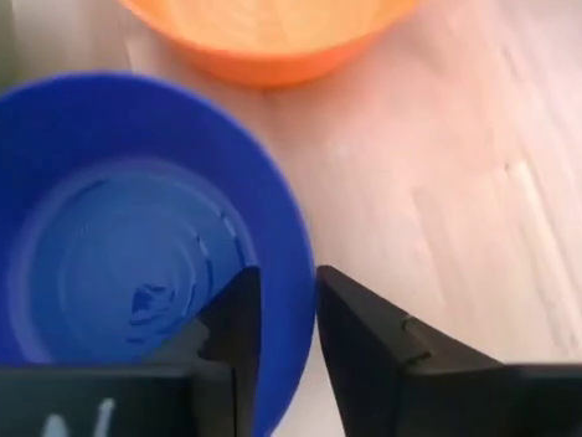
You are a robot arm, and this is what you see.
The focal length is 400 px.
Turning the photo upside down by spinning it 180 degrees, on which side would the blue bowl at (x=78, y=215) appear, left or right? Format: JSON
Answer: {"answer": "right"}
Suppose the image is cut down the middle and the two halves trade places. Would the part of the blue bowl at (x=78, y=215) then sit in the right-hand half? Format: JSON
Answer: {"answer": "yes"}
